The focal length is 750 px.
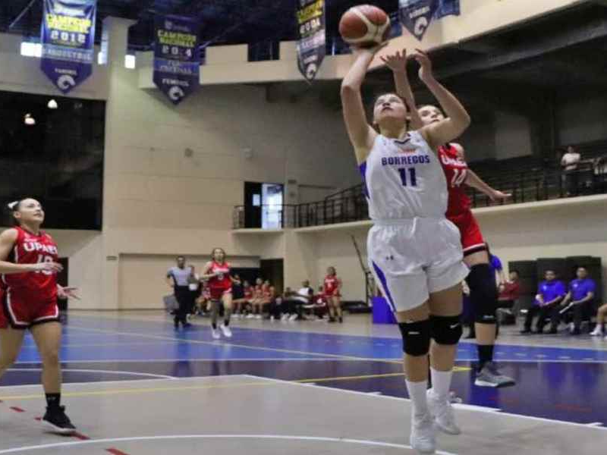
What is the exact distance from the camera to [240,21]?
3292 cm

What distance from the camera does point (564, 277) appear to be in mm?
20398

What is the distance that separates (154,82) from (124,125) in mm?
4048

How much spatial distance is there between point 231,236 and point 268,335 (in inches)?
662

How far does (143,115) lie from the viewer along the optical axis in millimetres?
29638

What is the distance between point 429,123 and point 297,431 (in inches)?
85.4

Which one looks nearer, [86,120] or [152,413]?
[152,413]

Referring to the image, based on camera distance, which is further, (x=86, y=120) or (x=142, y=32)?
(x=142, y=32)

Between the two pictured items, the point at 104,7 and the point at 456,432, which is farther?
the point at 104,7

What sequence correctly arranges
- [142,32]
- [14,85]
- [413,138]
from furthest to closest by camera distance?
[142,32], [14,85], [413,138]

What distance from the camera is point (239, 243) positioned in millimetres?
31908

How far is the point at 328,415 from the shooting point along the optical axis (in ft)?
17.2

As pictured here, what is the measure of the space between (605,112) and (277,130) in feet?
43.8

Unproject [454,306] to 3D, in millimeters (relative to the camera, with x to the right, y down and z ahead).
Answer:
(846, 445, 4215)

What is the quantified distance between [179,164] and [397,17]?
1080 cm

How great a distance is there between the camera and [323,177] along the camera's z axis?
111 feet

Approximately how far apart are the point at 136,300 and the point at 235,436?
86.5ft

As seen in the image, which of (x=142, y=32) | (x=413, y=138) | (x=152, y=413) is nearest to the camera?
(x=413, y=138)

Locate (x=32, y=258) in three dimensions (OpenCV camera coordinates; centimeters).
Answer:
(-188, 22, 516)

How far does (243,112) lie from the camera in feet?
105

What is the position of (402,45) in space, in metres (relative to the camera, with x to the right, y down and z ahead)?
(3.10, -5.69, 23.48)

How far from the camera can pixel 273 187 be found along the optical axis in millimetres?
32700

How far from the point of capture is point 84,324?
1920cm
